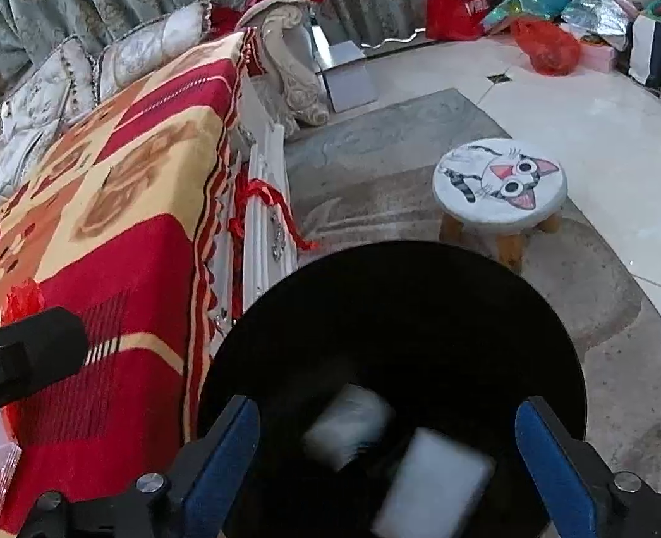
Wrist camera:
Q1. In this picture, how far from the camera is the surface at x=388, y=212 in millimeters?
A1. 951mm

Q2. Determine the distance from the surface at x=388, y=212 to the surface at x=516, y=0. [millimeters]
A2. 1354mm

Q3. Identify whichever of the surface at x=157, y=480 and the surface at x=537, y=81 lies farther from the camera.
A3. the surface at x=537, y=81

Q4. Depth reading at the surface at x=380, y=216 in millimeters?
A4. 950mm

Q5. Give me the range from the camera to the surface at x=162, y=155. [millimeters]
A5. 423mm

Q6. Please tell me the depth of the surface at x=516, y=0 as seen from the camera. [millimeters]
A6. 1334mm

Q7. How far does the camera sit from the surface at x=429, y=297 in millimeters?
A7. 244mm

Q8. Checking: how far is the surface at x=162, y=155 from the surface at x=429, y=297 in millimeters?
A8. 357mm

